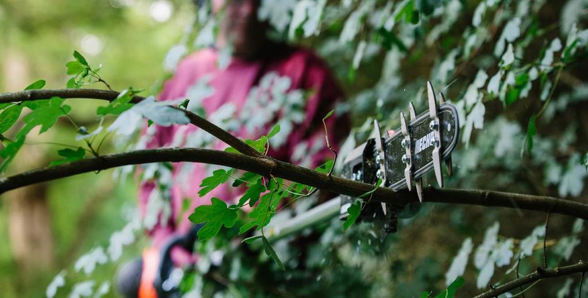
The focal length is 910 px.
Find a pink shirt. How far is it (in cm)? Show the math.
Position in the image: (236, 95)
Edge pixels: (139, 193), (328, 71)
Span in pixels = √((328 - 139)² + (193 - 71)²) = 225 px
True span ≈ 62.6 cm
Distance = focal length × true span / span in pixels = 910 × 62.6 / 225 = 253.2 cm
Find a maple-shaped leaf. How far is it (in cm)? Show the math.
Position in the image: (213, 218)
Edge pixels: (193, 222), (235, 209)
Span in pixels = √((235 - 193)² + (222 - 209)²) = 44 px
True span ≈ 5.8 cm
Distance = focal length × true span / span in pixels = 910 × 5.8 / 44 = 120.0 cm
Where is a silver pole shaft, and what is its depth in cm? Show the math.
Position in the image: (303, 220)
Edge pixels: (260, 234), (339, 203)
Span in pixels = √((339 - 260)² + (234 - 203)²) = 85 px
True span ≈ 16.4 cm
Distance = focal length × true span / span in pixels = 910 × 16.4 / 85 = 175.6 cm
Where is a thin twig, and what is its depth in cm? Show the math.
Position in the image: (329, 148)
Edge pixels: (325, 117), (330, 177)
Span in pixels = √((330 - 325)² + (177 - 117)²) = 60 px
True span ≈ 8.0 cm
Distance = focal length × true span / span in pixels = 910 × 8.0 / 60 = 121.3 cm
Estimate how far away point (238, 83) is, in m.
2.613
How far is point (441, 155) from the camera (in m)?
1.119
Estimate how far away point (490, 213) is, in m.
3.080
